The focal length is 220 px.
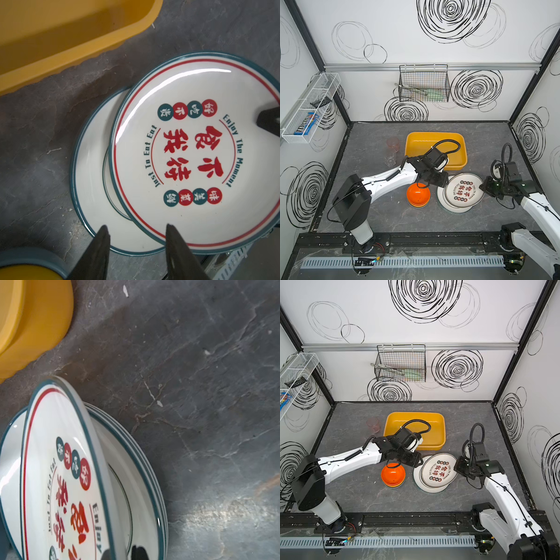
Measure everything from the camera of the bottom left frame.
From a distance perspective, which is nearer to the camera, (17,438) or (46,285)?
(46,285)

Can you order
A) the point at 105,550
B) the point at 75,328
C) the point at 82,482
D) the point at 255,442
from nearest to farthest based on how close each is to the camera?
the point at 105,550 < the point at 82,482 < the point at 255,442 < the point at 75,328

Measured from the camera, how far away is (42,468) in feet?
0.607

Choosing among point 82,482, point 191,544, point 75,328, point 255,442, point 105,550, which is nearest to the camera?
point 105,550

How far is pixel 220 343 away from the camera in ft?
0.520

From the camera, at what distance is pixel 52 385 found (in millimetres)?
134

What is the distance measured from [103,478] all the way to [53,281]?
0.524ft

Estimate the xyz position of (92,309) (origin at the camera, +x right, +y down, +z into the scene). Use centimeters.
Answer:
(-4.3, -9.2, 19.7)

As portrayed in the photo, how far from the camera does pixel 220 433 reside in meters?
0.164

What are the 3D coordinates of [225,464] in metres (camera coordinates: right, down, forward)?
(0.062, 0.031, 0.165)

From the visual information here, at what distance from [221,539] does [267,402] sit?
0.335ft

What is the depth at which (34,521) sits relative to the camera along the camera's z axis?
0.665 feet

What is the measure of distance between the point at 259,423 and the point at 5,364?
211 millimetres

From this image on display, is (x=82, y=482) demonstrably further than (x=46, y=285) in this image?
No

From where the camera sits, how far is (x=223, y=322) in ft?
0.514

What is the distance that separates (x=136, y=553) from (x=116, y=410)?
12.9 centimetres

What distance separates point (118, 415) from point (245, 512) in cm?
12.4

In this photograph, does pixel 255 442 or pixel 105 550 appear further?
pixel 255 442

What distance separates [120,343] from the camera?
189 millimetres

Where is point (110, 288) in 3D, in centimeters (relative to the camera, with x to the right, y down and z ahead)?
(-2.6, -10.2, 18.8)

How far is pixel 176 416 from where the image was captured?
0.176m

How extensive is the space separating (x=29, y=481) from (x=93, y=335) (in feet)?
0.475

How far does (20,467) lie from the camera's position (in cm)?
20.9
